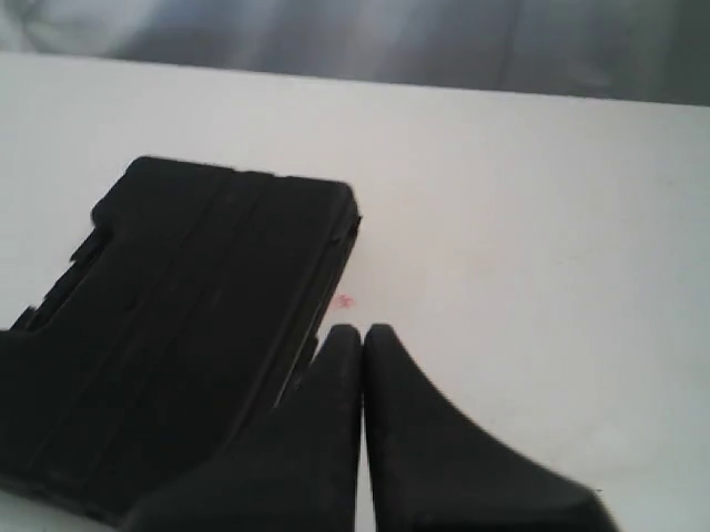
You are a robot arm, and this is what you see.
ok so the case at x=189, y=321 and the point at x=698, y=23, which one is further away from the camera in this shot
=> point at x=698, y=23
How far into the scene is the point at x=381, y=343, counting from the camera? Report lengths in inches. Number only.
=> 4.2
Estimate how far from the lens the point at x=72, y=118 is. Report lengths in inches. Number only.
=> 25.6
What distance separates the point at x=669, y=307 from the camera? Report lengths in inches. Number only.
=> 16.0
What's the z-distance of the point at x=134, y=147 from the camera? Report lengths in inches. Number only.
=> 23.6
Which sits closer to the camera, the point at x=190, y=242 or the point at x=567, y=17, in this frame?
=> point at x=190, y=242
